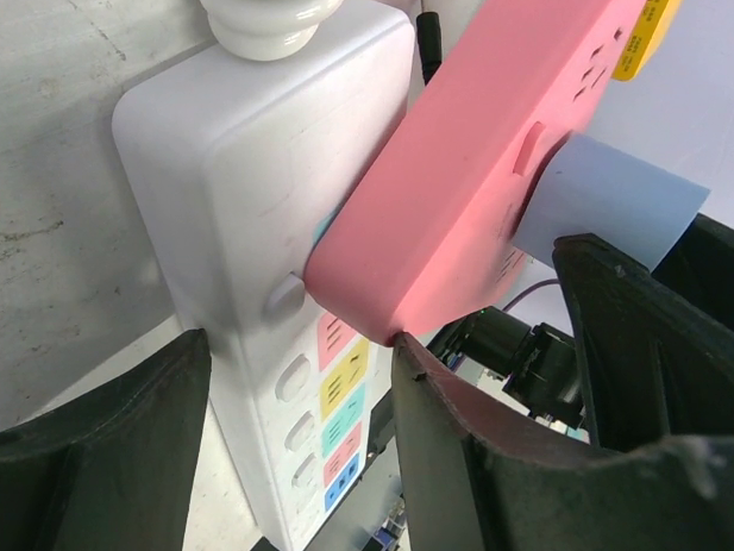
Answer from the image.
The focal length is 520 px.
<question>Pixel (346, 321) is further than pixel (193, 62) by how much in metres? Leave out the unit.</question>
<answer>0.038</answer>
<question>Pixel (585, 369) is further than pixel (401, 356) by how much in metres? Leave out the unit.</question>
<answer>0.055</answer>
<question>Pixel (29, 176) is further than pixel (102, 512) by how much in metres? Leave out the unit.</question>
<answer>0.023</answer>
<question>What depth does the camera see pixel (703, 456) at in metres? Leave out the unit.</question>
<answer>0.035</answer>
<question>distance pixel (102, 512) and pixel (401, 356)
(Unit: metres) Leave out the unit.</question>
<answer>0.073</answer>
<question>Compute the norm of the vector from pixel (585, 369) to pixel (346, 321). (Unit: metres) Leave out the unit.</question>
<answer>0.088</answer>
